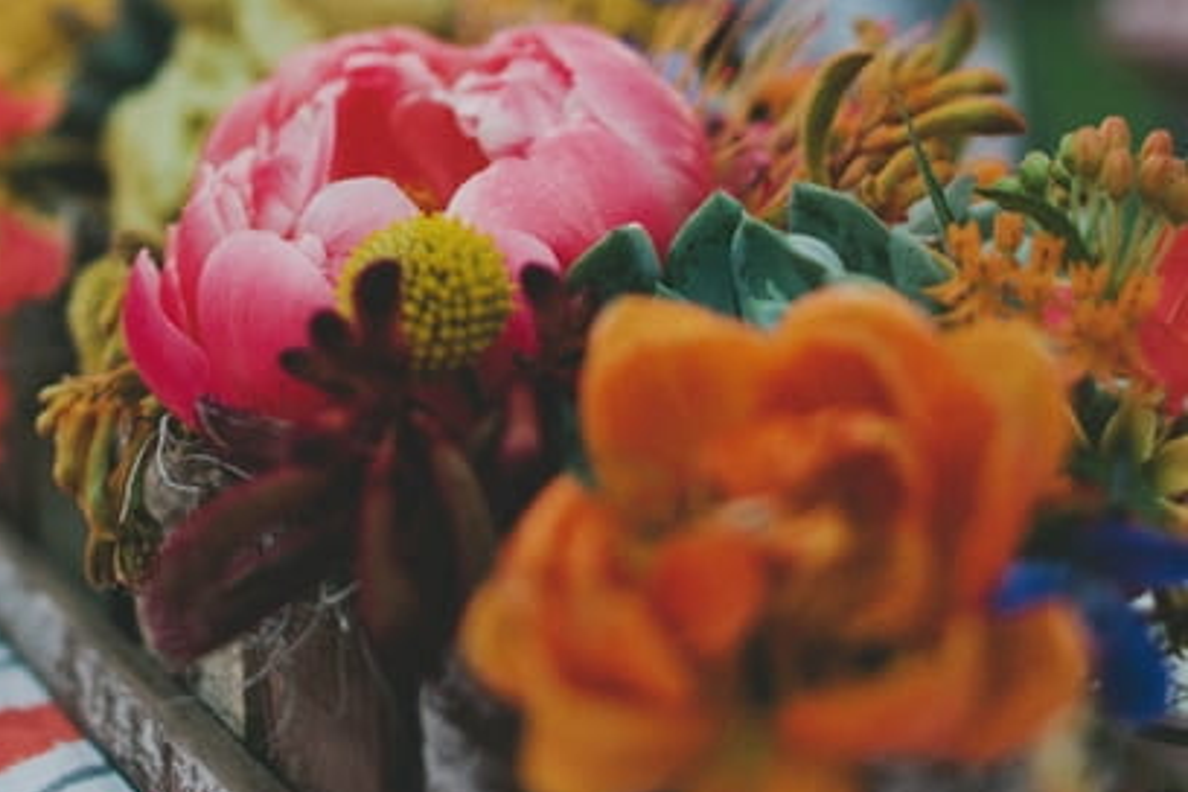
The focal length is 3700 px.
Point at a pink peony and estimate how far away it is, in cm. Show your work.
Position in the image: (388, 164)
Endpoints: (126, 304), (662, 82)
Apparent size = √((662 − 126)² + (304 − 82)²) = 580 px
Physical size ≈ 13.2 cm
Distance from the camera = focal length × physical size / apparent size = 3700 × 13.2 / 580 = 84.2 cm
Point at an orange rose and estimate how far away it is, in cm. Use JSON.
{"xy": [781, 575], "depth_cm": 69.0}
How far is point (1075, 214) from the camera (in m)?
0.825
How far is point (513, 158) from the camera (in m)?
0.844
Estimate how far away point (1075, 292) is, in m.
0.785
